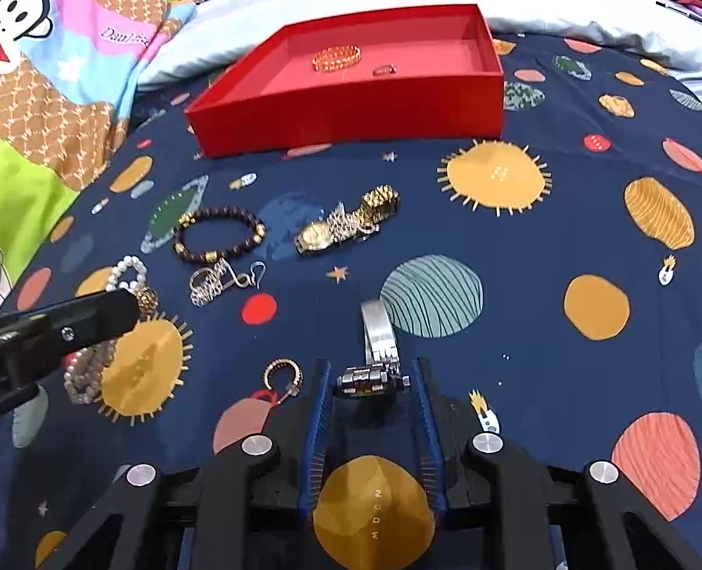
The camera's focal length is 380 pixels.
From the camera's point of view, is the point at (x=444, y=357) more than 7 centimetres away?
Yes.
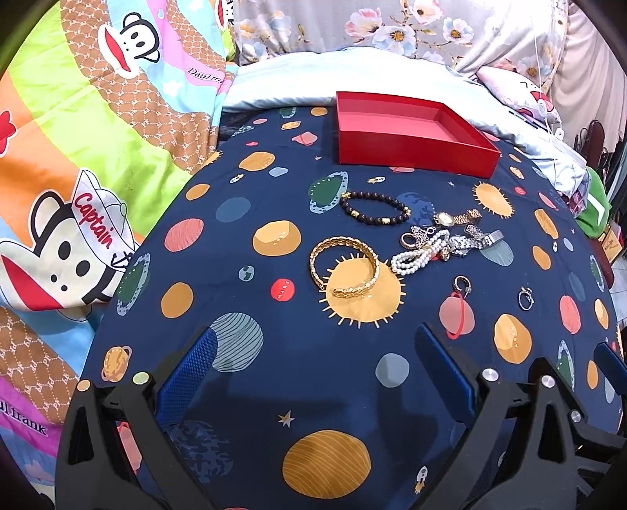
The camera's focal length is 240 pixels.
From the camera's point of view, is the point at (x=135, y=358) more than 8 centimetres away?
Yes.
